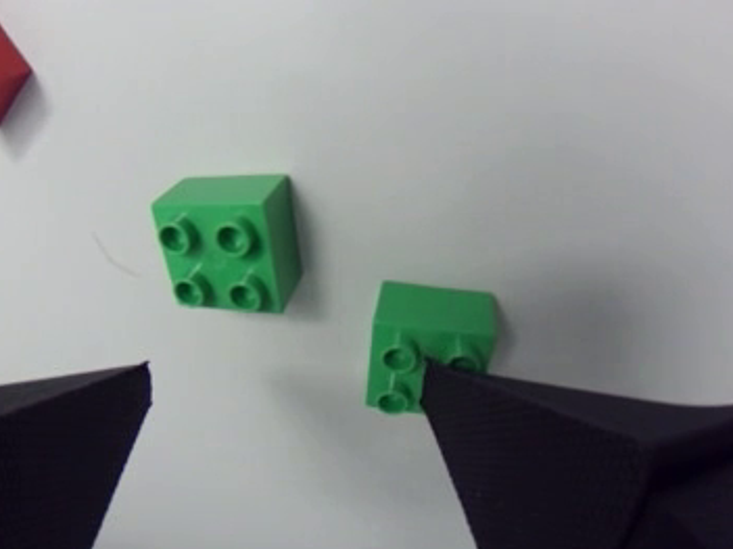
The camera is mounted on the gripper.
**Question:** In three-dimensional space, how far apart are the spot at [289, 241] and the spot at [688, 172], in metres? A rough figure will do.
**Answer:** 0.11 metres

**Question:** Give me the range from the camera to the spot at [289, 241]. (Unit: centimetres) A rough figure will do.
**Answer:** 12 centimetres

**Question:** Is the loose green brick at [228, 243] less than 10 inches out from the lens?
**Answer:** yes

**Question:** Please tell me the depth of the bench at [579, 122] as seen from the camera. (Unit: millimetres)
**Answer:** 101 millimetres

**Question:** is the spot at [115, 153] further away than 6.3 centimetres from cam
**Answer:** yes

